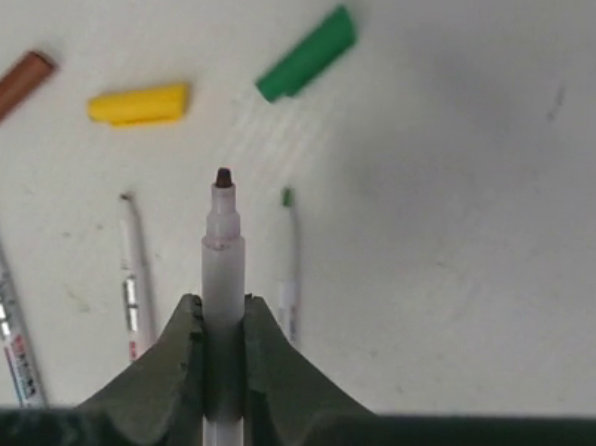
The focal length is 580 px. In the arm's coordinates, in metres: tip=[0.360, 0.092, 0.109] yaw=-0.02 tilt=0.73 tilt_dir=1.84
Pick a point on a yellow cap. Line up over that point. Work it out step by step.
Yellow cap: at (140, 102)
Spot straight below the gripper: (283, 244)
Error right in the image ≈ -0.056 m
Error up in the image ≈ 0.055 m
Image right, in the arm's axes = (cos(yaw), sin(yaw)) = (cos(-0.02), sin(-0.02)) = (1.000, -0.020)
Image up, in the arm's axes = (-sin(yaw), cos(yaw)) = (0.020, 1.000)
Move = error right · image right + error up · image up = -0.056 · (1.000, -0.020) + 0.055 · (0.020, 1.000) = (-0.055, 0.056) m
Target = tip + move = (0.360, 0.092) + (-0.055, 0.056) = (0.305, 0.148) m
Distance to move = √((-0.055)² + 0.056²) = 0.078 m
Lined up to begin with (within 0.02 m)? 0.078 ≥ 0.02, so no
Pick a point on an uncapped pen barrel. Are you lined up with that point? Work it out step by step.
Uncapped pen barrel: at (224, 242)
Spot straight below the gripper: (283, 244)
Error right in the image ≈ 0.007 m (measured parallel to the ground, though from here the point appears left of the landing spot)
Error up in the image ≈ 0.022 m
Image right, in the arm's axes = (cos(yaw), sin(yaw)) = (cos(-0.02), sin(-0.02)) = (1.000, -0.020)
Image up, in the arm's axes = (-sin(yaw), cos(yaw)) = (0.020, 1.000)
Move = error right · image right + error up · image up = 0.007 · (1.000, -0.020) + 0.022 · (0.020, 1.000) = (0.007, 0.022) m
Target = tip + move = (0.360, 0.092) + (0.007, 0.022) = (0.367, 0.114) m
Distance to move = √(0.007² + 0.022²) = 0.023 m
Lined up (within 0.02 m)? 0.023 ≥ 0.02, so no
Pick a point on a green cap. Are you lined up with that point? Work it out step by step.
Green cap: at (306, 54)
Spot straight below the gripper: (283, 244)
Error right in the image ≈ 0.009 m
Error up in the image ≈ 0.072 m
Image right, in the arm's axes = (cos(yaw), sin(yaw)) = (cos(-0.02), sin(-0.02)) = (1.000, -0.020)
Image up, in the arm's axes = (-sin(yaw), cos(yaw)) = (0.020, 1.000)
Move = error right · image right + error up · image up = 0.009 · (1.000, -0.020) + 0.072 · (0.020, 1.000) = (0.010, 0.072) m
Target = tip + move = (0.360, 0.092) + (0.010, 0.072) = (0.370, 0.164) m
Distance to move = √(0.010² + 0.072²) = 0.073 m
Lined up (within 0.02 m)? 0.073 ≥ 0.02, so no
